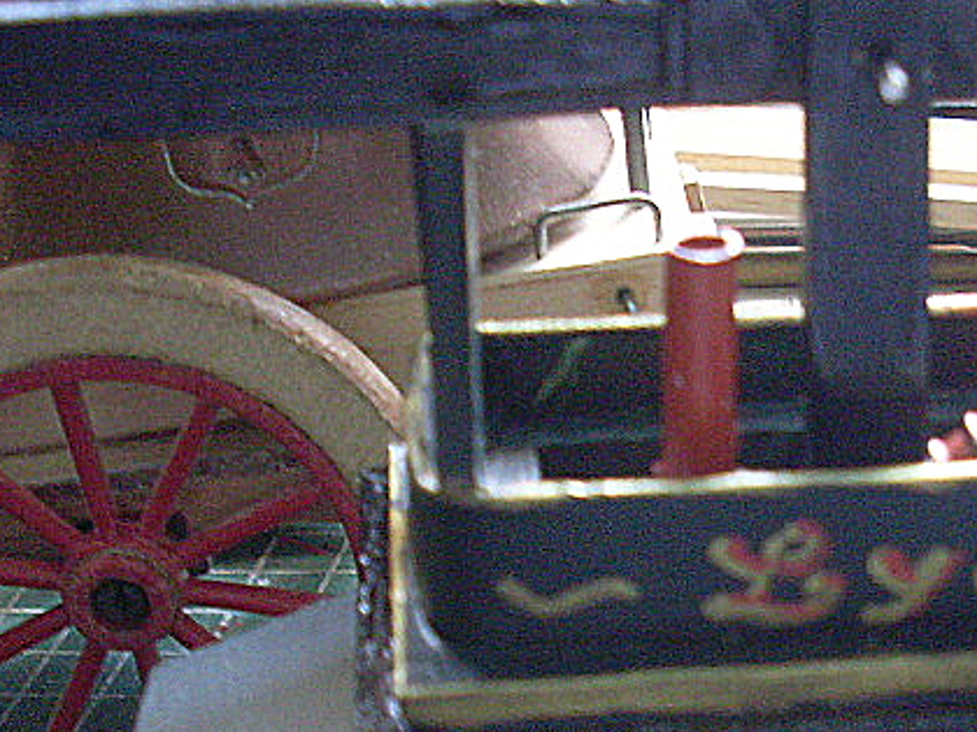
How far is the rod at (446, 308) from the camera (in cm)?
15.5
